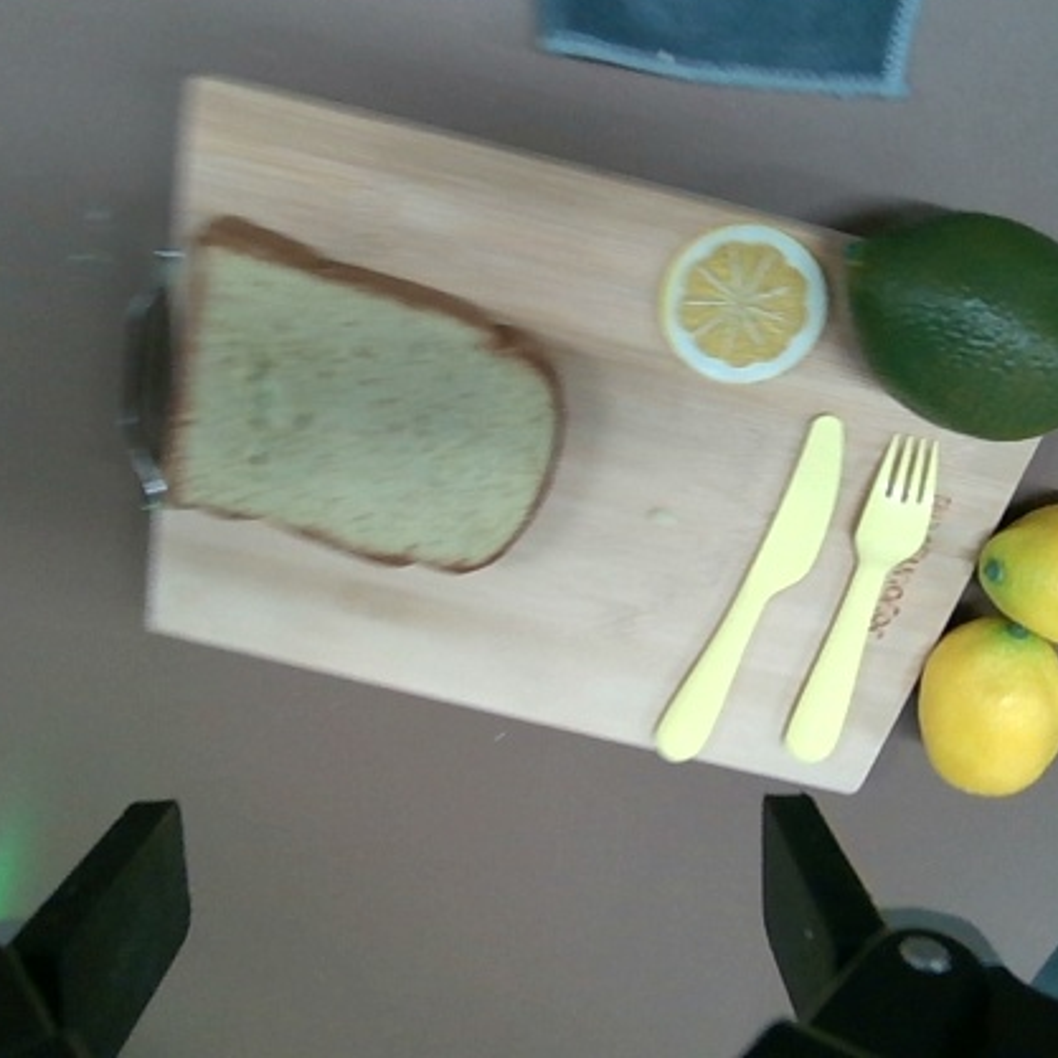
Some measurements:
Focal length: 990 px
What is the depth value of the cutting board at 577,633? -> Around 419 mm.
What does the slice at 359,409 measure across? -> Somewhere near 143 mm.
